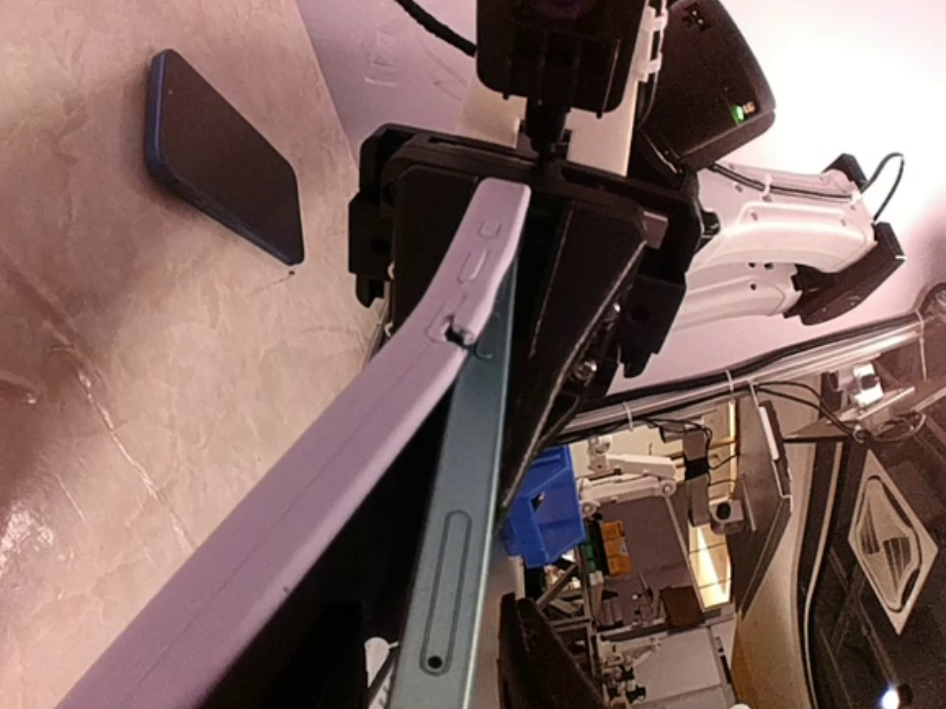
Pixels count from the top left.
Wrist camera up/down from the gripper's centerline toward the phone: Up.
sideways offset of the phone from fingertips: 4.0 inches left.
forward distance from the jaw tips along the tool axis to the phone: 7.8 inches.
